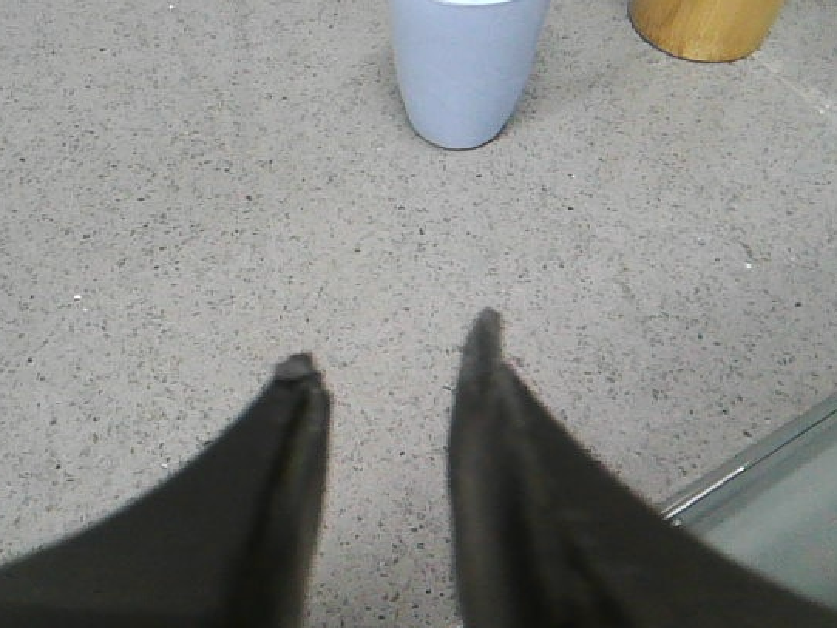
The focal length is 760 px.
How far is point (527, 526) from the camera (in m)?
0.084
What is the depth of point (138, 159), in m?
0.401
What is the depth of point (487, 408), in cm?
10.6
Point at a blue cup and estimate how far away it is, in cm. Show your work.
Location: (465, 36)
Edges: (393, 25), (541, 25)
Span in pixels = 541 − 393 = 148 px
Actual span ≈ 6.7 cm
Distance from the camera = focal length × actual span / span in pixels = 760 × 6.7 / 148 = 34.4 cm
